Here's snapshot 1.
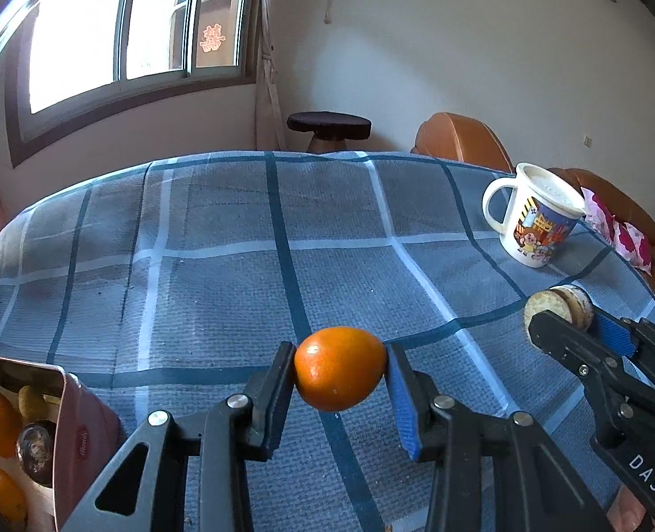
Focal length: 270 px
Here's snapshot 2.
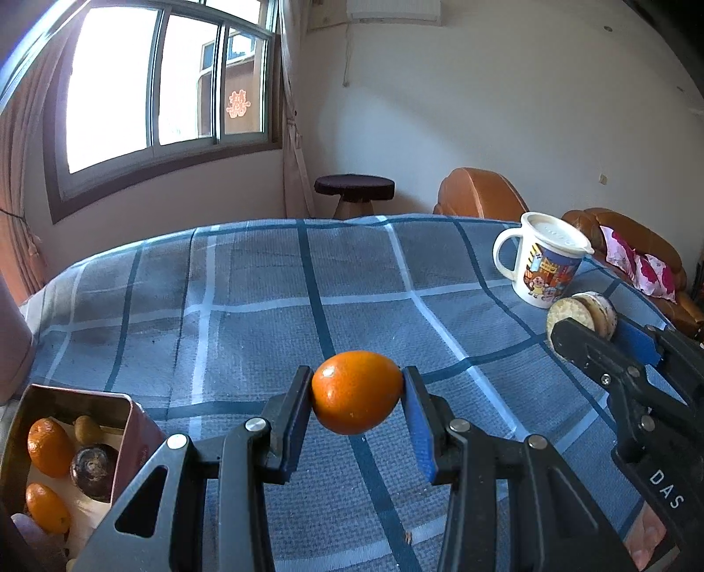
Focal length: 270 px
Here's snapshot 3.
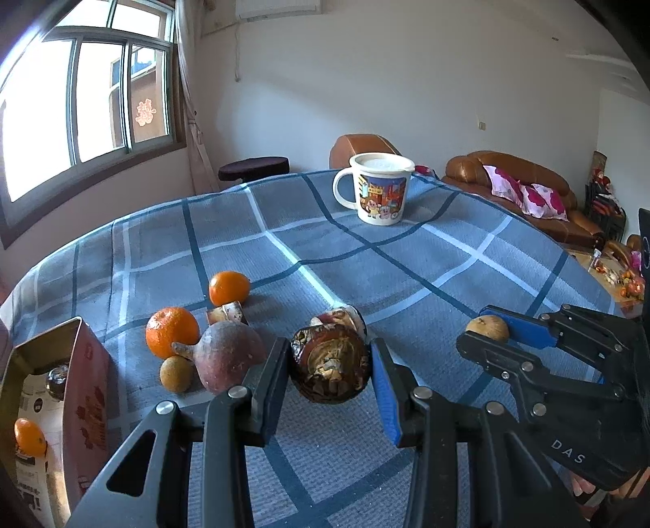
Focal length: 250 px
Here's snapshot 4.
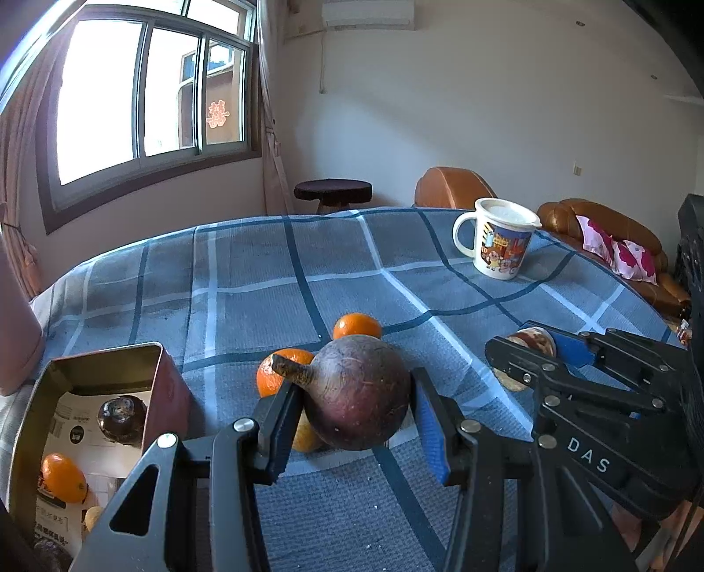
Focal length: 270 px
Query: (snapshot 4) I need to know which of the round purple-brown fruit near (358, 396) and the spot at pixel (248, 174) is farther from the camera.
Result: I'd go with the spot at pixel (248, 174).
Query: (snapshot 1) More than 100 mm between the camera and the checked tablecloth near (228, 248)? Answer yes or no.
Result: yes
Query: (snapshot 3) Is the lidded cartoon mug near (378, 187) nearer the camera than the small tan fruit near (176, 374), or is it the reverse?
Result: It looks like the small tan fruit is nearer.
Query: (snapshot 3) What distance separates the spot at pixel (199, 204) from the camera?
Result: Estimated at 336 mm.
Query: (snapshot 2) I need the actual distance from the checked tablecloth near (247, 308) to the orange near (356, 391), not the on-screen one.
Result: ~179 mm
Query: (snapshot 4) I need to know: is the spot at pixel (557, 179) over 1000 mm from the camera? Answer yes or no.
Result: yes
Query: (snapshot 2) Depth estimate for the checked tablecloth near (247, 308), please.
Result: I'd say 241 mm.
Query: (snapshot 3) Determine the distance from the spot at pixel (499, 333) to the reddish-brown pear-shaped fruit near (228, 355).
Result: Roughly 159 mm.
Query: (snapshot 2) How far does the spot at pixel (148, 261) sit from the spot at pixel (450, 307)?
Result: Around 346 mm, point to point.
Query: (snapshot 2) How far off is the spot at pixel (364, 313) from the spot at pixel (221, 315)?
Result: Around 134 mm.
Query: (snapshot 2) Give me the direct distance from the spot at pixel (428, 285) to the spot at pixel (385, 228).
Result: Close to 87 mm.
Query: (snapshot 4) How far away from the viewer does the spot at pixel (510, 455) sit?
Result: Estimated at 64 mm.
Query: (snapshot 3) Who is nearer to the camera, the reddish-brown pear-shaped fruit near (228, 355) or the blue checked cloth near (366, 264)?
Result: The reddish-brown pear-shaped fruit is closer to the camera.
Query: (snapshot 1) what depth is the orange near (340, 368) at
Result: Close to 95 mm.
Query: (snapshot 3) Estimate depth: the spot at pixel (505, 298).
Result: About 229 mm.
